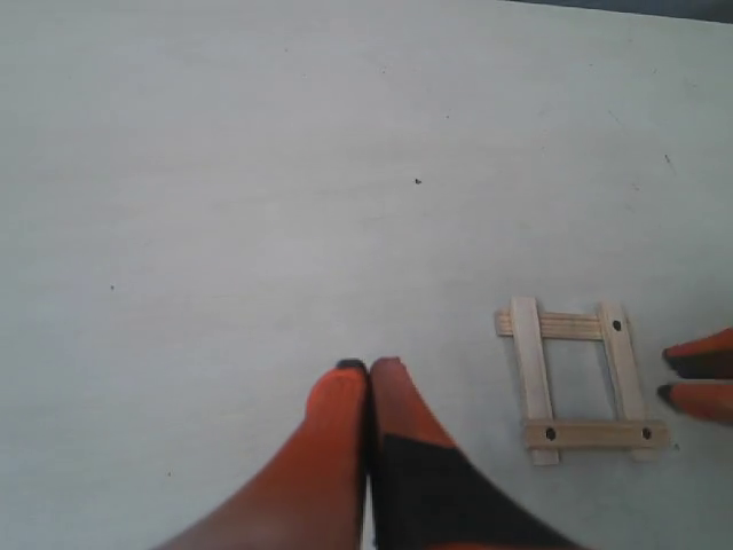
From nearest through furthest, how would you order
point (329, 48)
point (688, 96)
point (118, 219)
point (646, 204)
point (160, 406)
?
point (160, 406), point (118, 219), point (329, 48), point (646, 204), point (688, 96)

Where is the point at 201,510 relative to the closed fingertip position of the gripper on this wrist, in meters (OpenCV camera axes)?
(-0.089, 0.106, 0.182)

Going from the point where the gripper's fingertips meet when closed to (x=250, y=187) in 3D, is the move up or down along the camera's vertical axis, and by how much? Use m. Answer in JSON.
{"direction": "up", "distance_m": 0.075}

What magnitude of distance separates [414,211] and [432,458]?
1.150 ft

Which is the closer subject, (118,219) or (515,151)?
(118,219)

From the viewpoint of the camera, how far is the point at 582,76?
55.0 cm

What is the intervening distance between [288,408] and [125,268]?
129mm

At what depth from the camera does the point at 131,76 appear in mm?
395

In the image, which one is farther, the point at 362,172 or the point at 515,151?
the point at 515,151

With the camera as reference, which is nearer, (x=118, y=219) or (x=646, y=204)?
(x=118, y=219)

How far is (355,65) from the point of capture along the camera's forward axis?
0.47m

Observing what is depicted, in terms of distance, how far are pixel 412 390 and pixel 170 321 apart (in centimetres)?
26.7

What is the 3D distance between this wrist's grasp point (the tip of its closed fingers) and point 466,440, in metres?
0.27

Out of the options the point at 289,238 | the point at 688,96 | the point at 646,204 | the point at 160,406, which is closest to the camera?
the point at 160,406

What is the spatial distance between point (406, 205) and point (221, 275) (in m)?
0.15

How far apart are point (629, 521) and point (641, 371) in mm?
107

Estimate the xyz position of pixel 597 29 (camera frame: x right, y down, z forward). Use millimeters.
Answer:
(240, -227, 589)

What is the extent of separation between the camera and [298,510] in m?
0.07

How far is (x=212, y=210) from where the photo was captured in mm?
374

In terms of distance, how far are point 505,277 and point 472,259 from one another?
2.9 cm

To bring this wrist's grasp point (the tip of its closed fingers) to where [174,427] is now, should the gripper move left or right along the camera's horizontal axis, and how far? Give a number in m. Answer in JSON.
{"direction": "left", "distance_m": 0.107}

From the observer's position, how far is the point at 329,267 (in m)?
0.38

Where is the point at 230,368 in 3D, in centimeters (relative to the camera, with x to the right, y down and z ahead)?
(-8.0, 7.1, 33.6)

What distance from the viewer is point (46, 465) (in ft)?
0.95

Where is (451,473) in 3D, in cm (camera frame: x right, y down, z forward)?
(1.2, 3.0, 7.6)

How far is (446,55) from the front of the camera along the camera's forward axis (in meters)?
0.50

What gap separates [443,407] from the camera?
0.37 m
